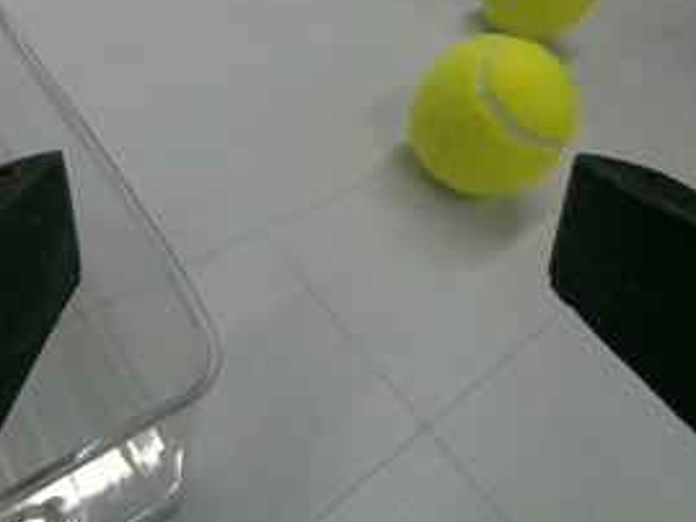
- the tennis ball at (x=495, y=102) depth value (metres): 0.207
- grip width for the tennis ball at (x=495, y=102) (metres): 0.061
